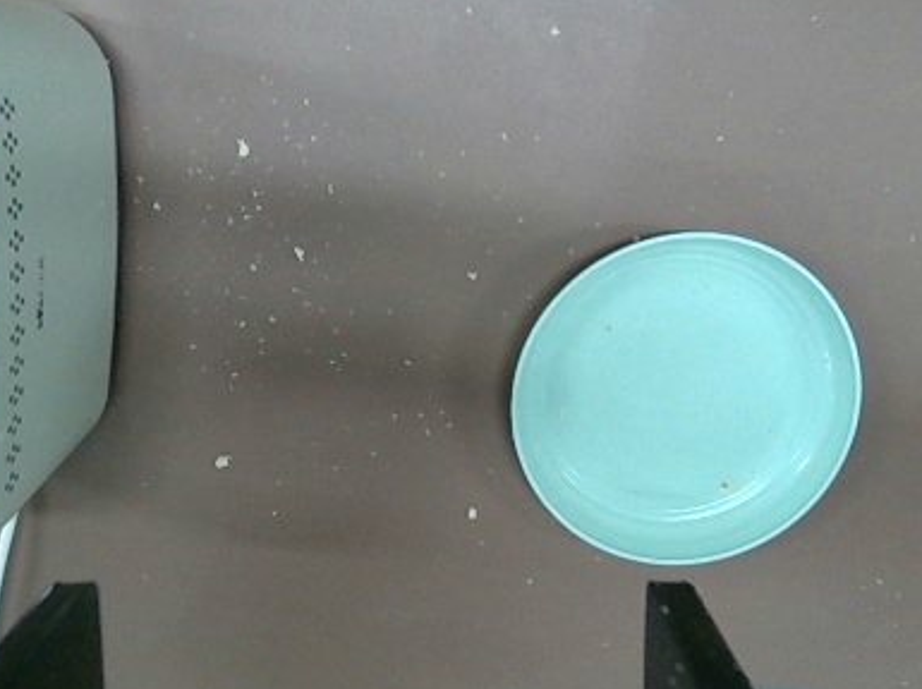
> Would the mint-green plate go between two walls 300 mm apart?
Yes
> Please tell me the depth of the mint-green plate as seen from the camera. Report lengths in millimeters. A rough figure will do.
~537 mm
